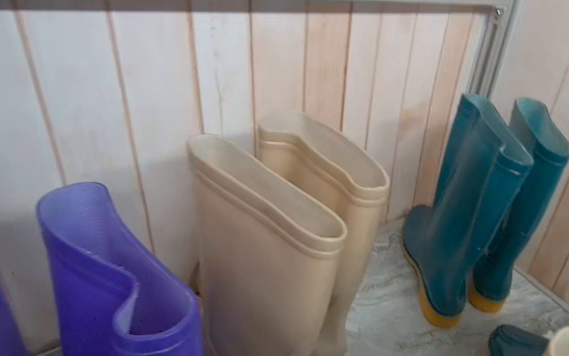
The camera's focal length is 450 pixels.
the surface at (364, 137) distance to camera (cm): 70.2
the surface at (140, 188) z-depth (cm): 57.5
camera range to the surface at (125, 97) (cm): 53.1
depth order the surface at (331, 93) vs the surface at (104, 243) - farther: surface at (331, 93)
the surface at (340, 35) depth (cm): 61.2
